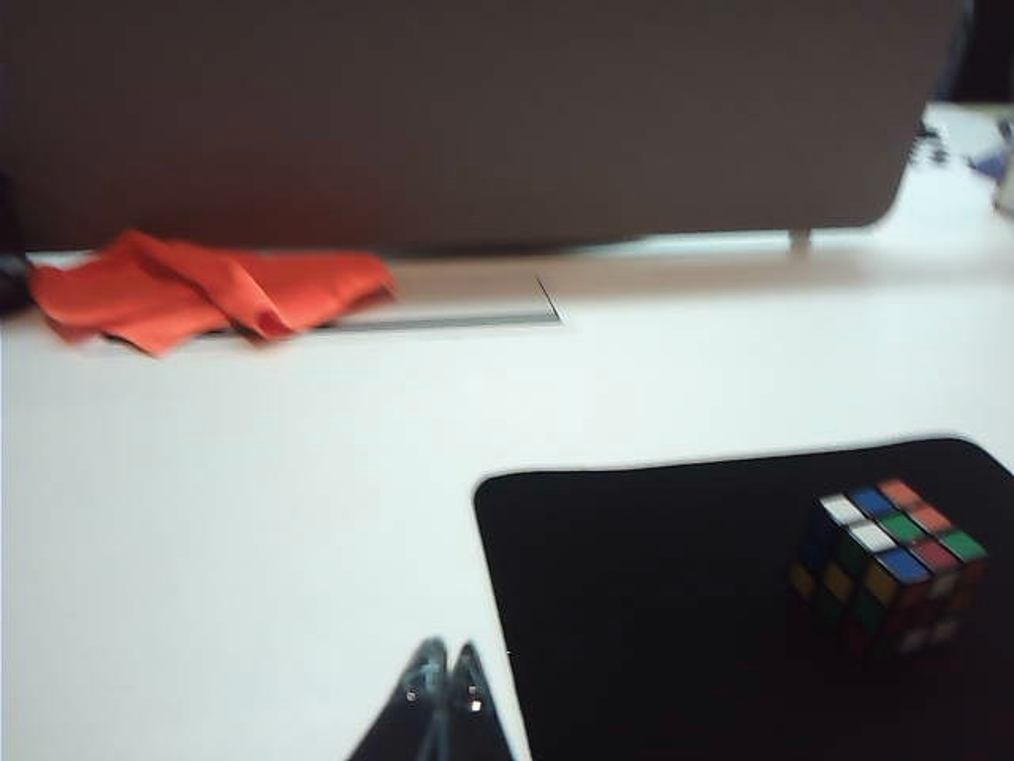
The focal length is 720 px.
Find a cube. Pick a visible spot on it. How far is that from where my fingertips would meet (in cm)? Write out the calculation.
Where the fingertips would meet: pixel (450, 670), depth ≈ 9.5 cm
Cube: pixel (884, 571), depth ≈ 32.8 cm
Ahead = object depth − fingertip depth = 32.8 − 9.5 = 23.3 cm
Right of the fingertips ≈ 17.4 cm
Down from the fingertips ≈ 4.8 cm
Total distance = √(ahead² + right² + down²) = √(23.3² + 17.4² + 4.8²) = 29.5 cm
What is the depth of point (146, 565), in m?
0.382
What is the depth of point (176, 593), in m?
0.368
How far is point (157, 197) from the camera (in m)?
0.631
